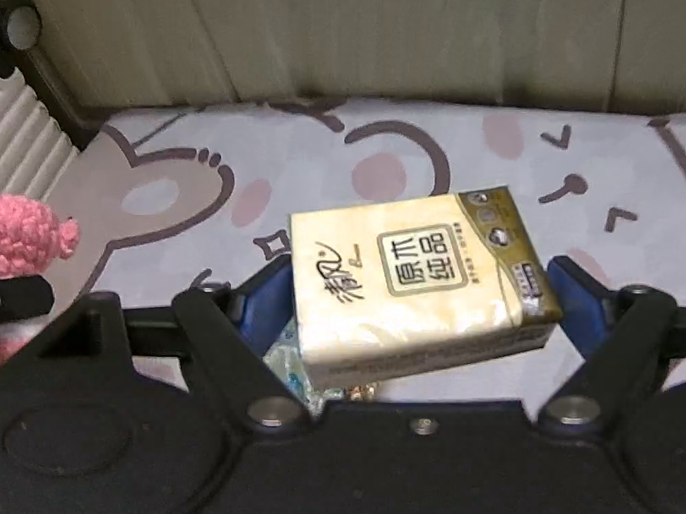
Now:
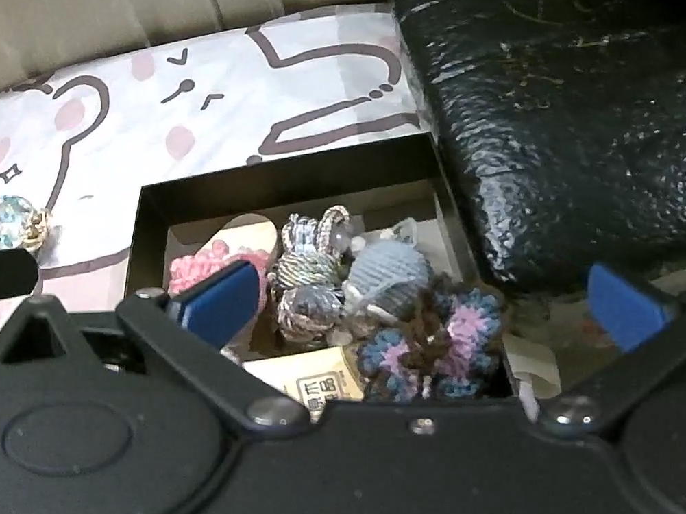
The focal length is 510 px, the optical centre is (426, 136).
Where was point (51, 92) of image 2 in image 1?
[342, 130]
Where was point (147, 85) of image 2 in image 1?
[515, 167]
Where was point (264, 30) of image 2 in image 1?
[673, 128]
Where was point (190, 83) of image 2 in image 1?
[580, 181]
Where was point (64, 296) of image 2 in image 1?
hidden
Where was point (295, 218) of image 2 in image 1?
out of view
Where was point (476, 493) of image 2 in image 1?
on the gripper
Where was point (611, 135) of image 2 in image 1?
out of view
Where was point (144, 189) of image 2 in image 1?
hidden
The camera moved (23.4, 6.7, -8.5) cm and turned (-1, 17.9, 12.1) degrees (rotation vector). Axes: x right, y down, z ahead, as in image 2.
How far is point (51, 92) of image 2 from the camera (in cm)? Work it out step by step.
Same point in image 1: (342, 130)
Lens distortion: too large to triangulate
Depth ≈ 46.6 cm
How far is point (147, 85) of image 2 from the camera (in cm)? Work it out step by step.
Same point in image 1: (515, 167)
Lens distortion: too large to triangulate
Depth ≈ 46.1 cm
